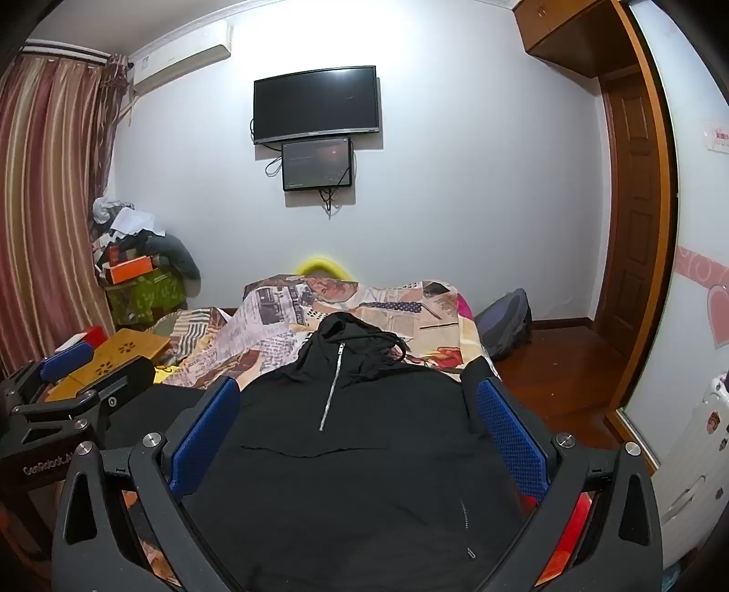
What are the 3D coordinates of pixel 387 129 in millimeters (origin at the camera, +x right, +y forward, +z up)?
(181, 1362, 977)

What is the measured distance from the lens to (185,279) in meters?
1.72

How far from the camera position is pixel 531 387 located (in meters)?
1.19

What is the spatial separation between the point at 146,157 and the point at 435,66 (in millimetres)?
2023

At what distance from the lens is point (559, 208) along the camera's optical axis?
57.12 inches

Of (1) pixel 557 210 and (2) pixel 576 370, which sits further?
(1) pixel 557 210

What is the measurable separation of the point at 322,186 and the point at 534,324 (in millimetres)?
1724

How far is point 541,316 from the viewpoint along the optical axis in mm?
1749

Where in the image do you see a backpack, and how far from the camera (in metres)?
(506, 319), 1.445 metres

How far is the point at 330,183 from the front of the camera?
142.5 cm

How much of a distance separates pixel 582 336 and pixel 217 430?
2.32 meters

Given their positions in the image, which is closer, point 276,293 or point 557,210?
point 276,293

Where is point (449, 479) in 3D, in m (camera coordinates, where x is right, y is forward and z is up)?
(0.107, 0.262, -0.203)

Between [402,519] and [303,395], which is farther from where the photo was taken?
[303,395]

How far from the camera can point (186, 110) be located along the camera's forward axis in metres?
1.30

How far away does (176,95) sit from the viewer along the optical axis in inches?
48.91

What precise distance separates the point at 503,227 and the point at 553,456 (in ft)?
5.85

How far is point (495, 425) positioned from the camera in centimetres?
9.4
